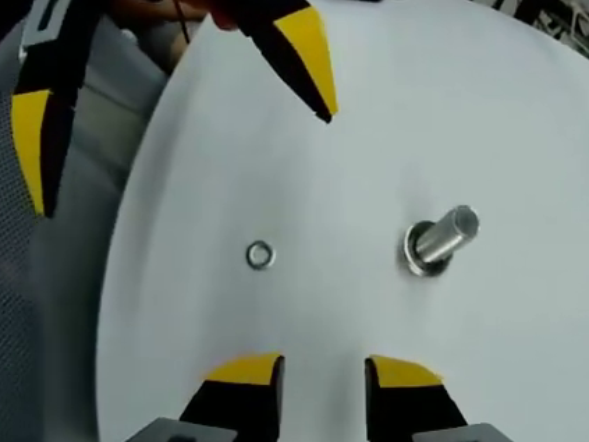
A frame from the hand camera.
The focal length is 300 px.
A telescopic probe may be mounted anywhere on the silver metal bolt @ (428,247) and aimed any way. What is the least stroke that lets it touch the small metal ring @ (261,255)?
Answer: 3.2 inches
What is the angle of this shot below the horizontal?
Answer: 69°
